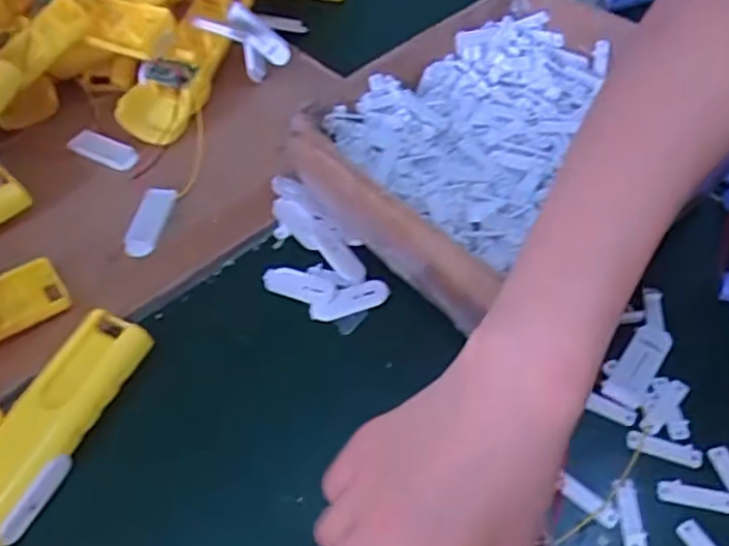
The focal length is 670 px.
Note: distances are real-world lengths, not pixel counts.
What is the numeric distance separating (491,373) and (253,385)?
0.18 m

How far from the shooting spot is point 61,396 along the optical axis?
36.7cm

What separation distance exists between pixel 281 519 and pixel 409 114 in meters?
0.27

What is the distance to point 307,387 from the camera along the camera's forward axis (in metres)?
0.39

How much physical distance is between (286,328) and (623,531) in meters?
0.22

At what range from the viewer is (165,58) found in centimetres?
52.1

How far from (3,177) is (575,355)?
1.372 feet

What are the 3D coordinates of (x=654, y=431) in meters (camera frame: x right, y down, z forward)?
(0.159, 0.087, 0.367)

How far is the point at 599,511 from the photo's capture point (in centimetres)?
34.1

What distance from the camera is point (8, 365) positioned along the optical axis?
0.41 m

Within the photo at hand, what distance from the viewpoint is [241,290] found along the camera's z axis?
43.5 cm

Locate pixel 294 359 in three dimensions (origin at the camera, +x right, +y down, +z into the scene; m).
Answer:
(-0.042, 0.052, 0.404)

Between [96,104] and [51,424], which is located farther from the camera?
[96,104]

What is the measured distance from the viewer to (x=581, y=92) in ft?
1.56

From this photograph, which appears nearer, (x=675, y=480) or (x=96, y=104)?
(x=675, y=480)

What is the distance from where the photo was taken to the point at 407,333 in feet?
1.35

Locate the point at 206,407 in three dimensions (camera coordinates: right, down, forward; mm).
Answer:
(-91, 78, 384)

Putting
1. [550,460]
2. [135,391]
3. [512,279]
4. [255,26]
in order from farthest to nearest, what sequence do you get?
[255,26]
[135,391]
[512,279]
[550,460]

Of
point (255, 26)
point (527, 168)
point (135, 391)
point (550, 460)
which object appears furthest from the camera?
point (255, 26)

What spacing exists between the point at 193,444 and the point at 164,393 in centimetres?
3.6

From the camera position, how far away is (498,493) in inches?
10.01

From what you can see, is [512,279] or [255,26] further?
[255,26]

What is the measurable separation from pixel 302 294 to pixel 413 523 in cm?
20.0
